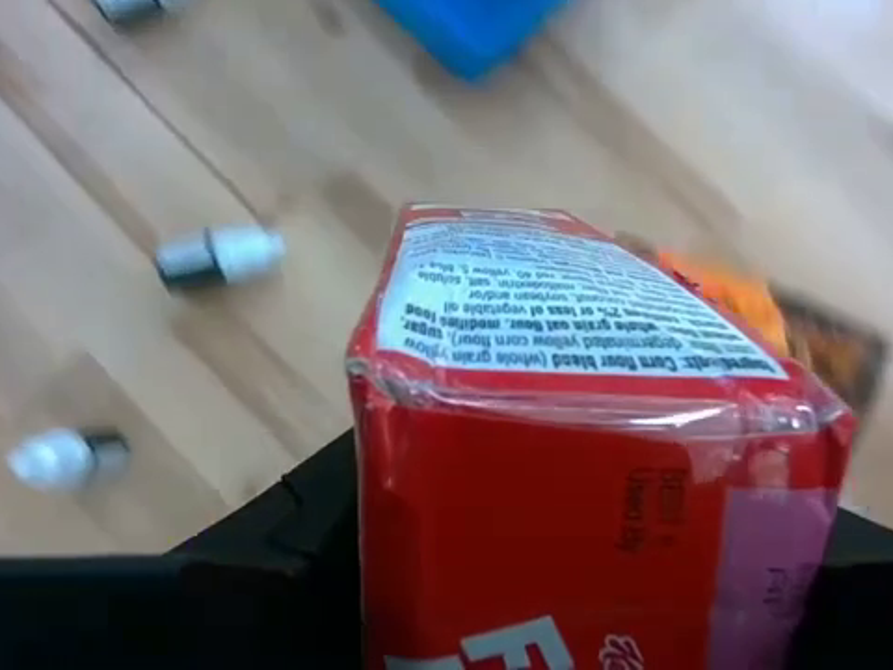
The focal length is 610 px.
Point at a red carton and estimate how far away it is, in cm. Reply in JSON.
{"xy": [596, 447], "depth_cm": 5.1}
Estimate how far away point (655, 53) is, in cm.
25.6
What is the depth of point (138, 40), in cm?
26.0
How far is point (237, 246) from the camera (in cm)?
23.5
